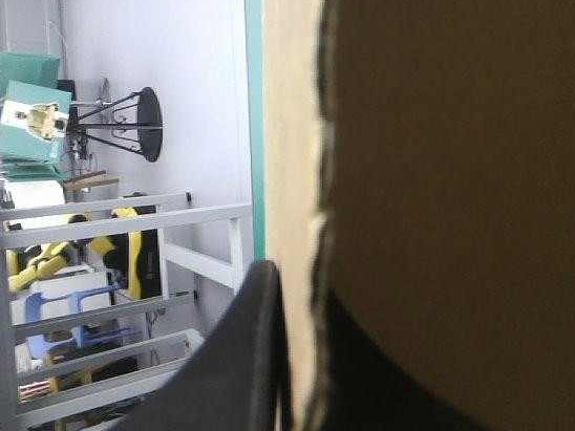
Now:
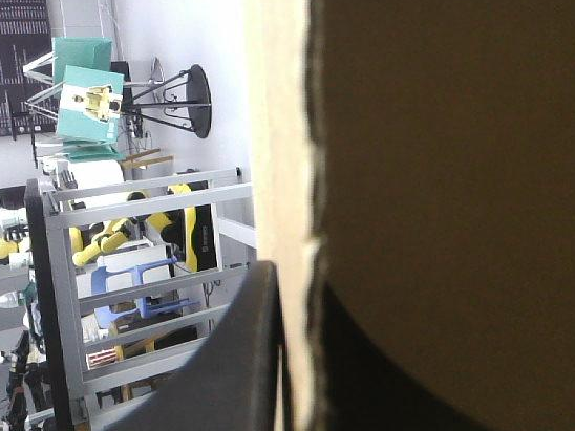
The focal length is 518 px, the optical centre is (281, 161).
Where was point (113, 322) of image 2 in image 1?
[48, 352]
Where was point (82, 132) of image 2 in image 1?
[23, 150]
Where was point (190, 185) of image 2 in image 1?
[136, 208]
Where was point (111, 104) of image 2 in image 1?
[57, 122]
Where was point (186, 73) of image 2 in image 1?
[137, 95]
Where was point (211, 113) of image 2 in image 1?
[162, 137]
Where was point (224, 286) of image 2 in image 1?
[168, 315]
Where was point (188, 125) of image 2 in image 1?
[137, 147]
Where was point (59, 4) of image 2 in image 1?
[4, 18]
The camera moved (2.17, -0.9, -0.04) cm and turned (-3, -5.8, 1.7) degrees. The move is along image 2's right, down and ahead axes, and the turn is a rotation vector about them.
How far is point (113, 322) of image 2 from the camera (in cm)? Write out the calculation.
Same point in image 1: (48, 352)
Lens distortion: small
With the camera's turn undone = (48, 352) rotated by (3, 5.8, -1.7) degrees = (117, 321)
Parallax in x = 117 − 113 = 4 px, too small to triangulate
Estimated depth ≈ 368.3 cm
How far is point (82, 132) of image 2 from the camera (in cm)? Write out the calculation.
Same point in image 1: (23, 150)
Lens distortion: small
With the camera's turn undone = (23, 150) rotated by (3, 5.8, -1.7) degrees = (84, 130)
Parallax in x = 84 − 82 = 2 px, too small to triangulate
Estimated depth ≈ 328.4 cm
